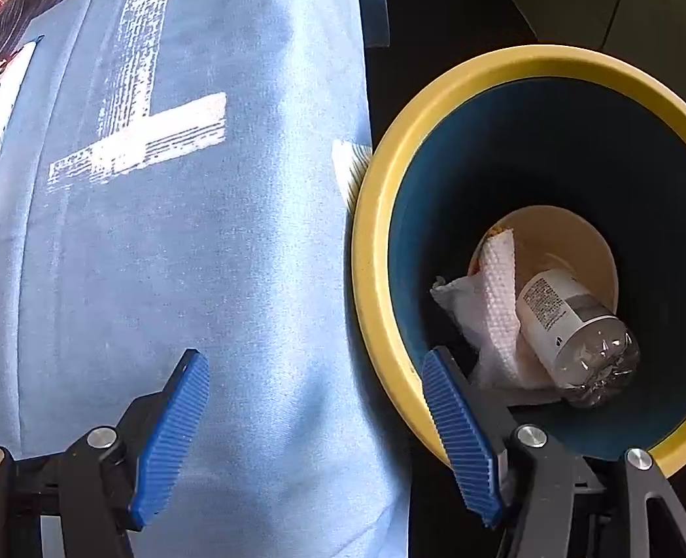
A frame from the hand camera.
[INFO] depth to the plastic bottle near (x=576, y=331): 0.219 meters
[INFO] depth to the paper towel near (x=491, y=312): 0.253 meters
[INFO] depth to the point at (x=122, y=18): 0.194 meters
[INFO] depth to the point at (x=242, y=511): 0.122 meters
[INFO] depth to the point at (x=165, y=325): 0.142 meters
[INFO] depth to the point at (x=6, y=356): 0.163 meters
